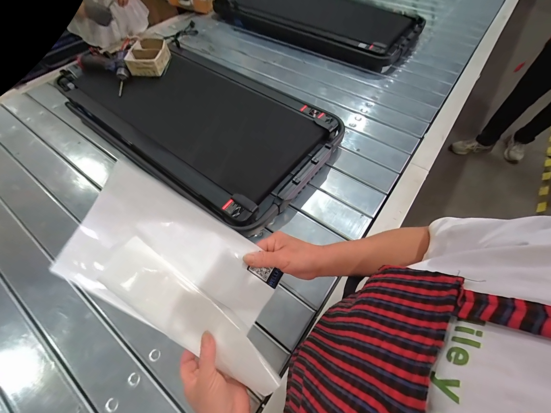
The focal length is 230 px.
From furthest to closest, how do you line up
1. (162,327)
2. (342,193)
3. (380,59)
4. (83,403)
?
(380,59)
(342,193)
(83,403)
(162,327)

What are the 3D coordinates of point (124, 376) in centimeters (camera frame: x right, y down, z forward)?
(-30.7, 34.5, 47.4)

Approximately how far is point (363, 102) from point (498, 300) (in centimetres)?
99.6

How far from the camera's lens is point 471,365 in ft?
0.496

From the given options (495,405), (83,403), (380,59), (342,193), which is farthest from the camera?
(380,59)

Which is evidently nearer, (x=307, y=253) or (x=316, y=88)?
(x=307, y=253)

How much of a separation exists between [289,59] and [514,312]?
4.416 ft

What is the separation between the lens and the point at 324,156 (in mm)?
695

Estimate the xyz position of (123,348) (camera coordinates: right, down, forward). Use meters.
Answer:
(-0.325, 0.305, 0.500)

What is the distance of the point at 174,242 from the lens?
0.315 m

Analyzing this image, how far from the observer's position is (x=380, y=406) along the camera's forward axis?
6.91 inches

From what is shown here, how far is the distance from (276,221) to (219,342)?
392mm

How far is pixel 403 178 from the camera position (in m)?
0.739

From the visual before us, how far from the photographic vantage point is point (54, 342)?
519mm

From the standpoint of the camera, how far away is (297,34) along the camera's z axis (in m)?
1.175

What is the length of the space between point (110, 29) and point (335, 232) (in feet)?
5.223

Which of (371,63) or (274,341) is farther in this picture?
(371,63)

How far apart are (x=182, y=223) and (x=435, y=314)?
292mm

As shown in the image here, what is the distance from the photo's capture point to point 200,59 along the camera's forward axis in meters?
0.999

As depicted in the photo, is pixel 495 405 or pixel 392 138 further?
pixel 392 138

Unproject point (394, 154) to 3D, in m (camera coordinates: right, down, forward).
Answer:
(0.404, -0.177, 0.791)

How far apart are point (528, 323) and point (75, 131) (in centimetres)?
126.7

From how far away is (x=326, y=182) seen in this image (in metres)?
0.732
